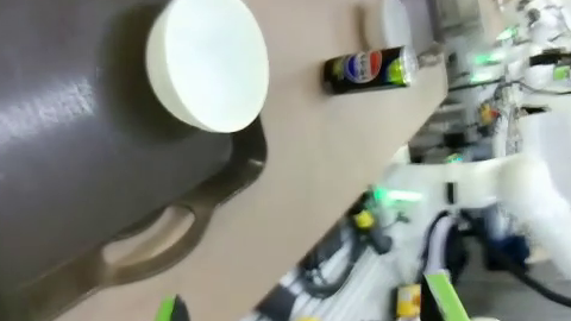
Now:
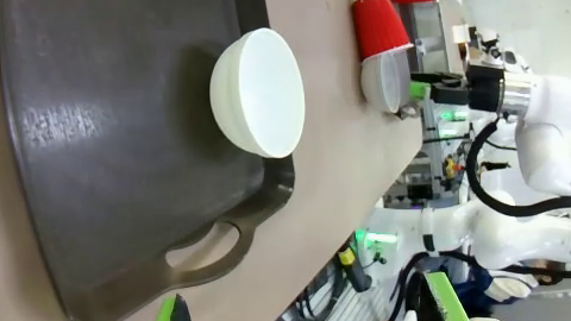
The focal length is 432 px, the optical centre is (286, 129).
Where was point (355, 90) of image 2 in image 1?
[355, 42]
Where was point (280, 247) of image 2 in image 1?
[259, 225]
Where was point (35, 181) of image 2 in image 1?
out of view
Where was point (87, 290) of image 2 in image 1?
[14, 292]
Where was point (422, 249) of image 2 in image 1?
[448, 207]
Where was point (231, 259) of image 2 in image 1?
[177, 250]
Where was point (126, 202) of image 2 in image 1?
[51, 197]
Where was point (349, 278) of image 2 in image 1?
[367, 241]
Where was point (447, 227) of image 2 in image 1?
[474, 185]
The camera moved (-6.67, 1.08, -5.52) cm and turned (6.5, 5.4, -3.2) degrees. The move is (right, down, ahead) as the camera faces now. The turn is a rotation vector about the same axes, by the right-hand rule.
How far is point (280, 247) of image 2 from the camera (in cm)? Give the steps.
Match in image 1: (259, 225)
Lens distortion: small
With the camera's turn undone = (259, 225) rotated by (-6.5, -5.4, 3.2) degrees = (209, 276)
Disparity in x = 209 − 280 = -71 px
Pixels from centre = 209 − 286 = -77 px
Depth = (focal length × move right − pixels from centre × move ahead) ÷ disparity = (432 × (-6.67) − (-77) × (-5.52)) ÷ (-71) = (-2881.44 − 425.04) ÷ (-71) = -3306.48 ÷ (-71) = 46.6 cm
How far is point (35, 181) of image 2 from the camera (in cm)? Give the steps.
Match in image 1: out of view, so can't triangulate
Depth by eye ≈ 22.1 cm
